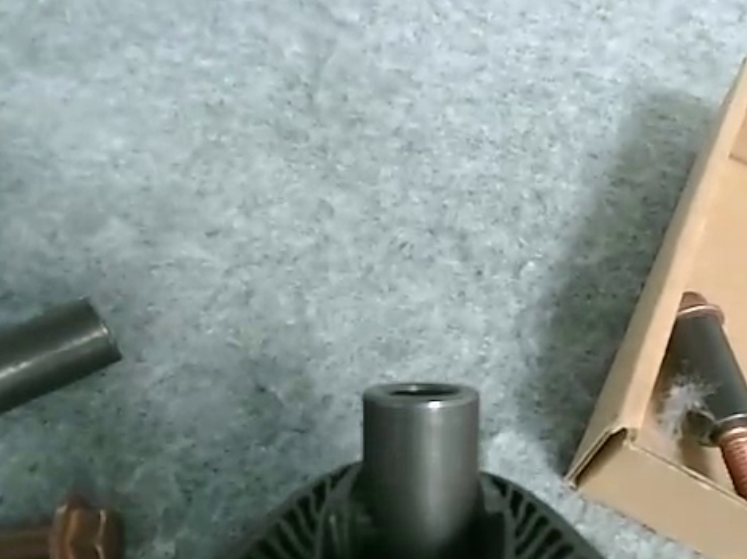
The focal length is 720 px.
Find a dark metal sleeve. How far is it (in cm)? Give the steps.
Position in the image: (10, 367)
Opposite edges: (17, 325), (47, 392)
Span in the image = √((47 − 17)² + (392 − 325)²) = 73 px
Actual span ≈ 1.7 cm
Distance = focal length × actual span / span in the image = 720 × 1.7 / 73 = 16.8 cm
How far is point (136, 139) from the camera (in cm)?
21.9
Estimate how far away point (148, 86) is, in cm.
23.1
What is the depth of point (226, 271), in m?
0.202
